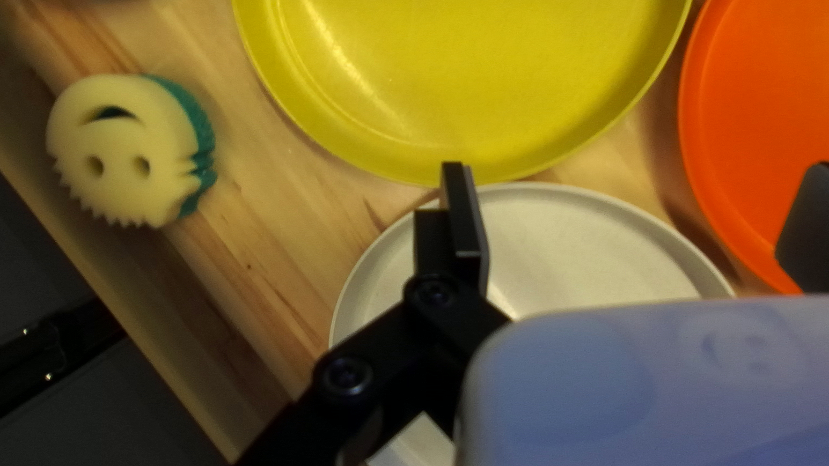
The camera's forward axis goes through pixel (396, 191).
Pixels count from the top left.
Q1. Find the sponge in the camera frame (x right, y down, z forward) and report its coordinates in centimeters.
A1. [-16.4, -3.4, 35.5]

